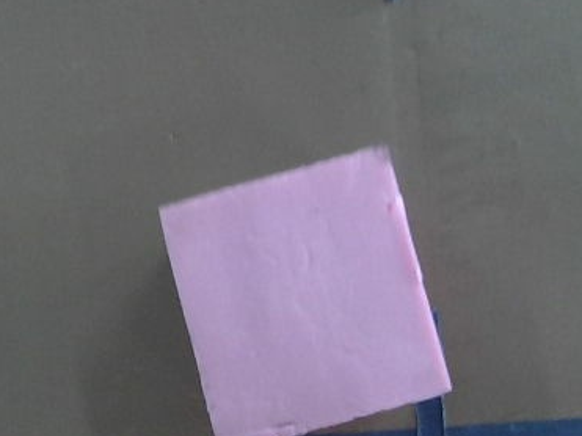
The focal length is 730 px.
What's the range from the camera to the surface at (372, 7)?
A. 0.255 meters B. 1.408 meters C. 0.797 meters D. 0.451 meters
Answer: A
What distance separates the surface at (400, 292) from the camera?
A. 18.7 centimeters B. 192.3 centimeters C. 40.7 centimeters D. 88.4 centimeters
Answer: A
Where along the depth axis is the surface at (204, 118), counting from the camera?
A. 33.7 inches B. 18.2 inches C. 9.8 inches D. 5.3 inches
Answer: C
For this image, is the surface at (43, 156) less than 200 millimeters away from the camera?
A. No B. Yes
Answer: A
